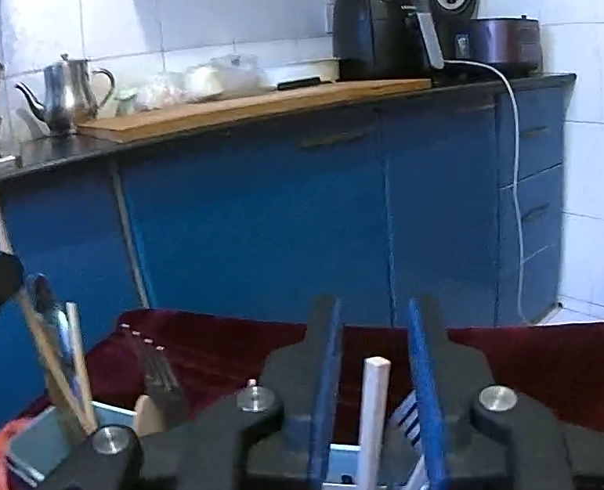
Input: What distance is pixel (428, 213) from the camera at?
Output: ~96.2 cm
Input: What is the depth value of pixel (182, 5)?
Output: ~104.7 cm
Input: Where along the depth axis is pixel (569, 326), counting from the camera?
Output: ~40.0 cm
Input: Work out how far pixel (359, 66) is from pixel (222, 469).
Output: ~111.6 cm
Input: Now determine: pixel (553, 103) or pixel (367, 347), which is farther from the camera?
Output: pixel (553, 103)
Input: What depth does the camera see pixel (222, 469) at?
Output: ~6.7 cm
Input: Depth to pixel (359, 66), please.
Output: ~107.6 cm
